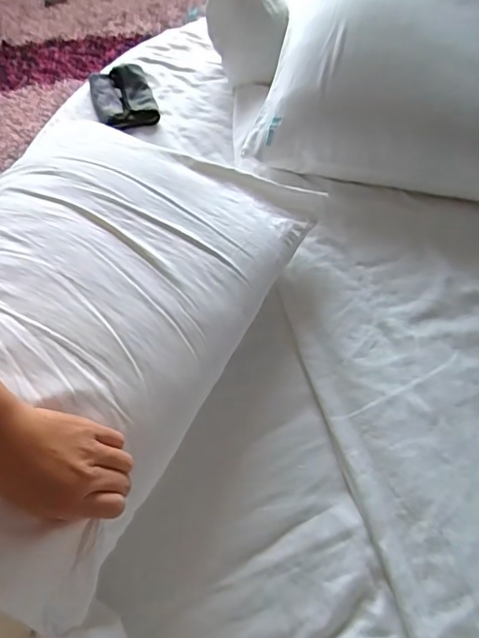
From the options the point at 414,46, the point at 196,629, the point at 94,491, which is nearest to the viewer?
the point at 94,491

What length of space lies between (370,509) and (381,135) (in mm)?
571

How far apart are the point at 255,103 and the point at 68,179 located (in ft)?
1.648

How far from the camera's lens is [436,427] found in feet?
2.142

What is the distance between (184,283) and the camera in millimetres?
537

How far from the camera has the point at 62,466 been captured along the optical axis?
0.328 m

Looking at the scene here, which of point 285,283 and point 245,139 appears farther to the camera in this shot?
point 245,139

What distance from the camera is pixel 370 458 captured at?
623 millimetres

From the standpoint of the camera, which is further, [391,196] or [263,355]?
[391,196]

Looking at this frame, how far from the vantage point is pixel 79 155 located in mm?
612

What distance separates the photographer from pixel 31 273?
1.514 feet

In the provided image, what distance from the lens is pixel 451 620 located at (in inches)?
20.88

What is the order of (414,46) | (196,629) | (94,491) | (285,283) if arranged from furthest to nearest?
(414,46) > (285,283) > (196,629) > (94,491)

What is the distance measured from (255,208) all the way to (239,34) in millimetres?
492

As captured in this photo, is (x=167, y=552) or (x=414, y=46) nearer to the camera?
(x=167, y=552)

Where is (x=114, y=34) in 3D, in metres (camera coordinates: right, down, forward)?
(-0.485, -1.065, 1.890)

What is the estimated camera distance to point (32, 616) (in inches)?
12.33

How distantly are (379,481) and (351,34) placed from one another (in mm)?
692

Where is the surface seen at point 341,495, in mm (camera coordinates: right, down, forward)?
(117, 213, 607)

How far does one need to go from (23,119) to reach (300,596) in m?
1.585

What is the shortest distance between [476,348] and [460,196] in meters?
0.282

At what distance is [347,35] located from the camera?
86.2 cm

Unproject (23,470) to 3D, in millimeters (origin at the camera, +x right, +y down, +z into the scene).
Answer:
(-151, 105, 320)
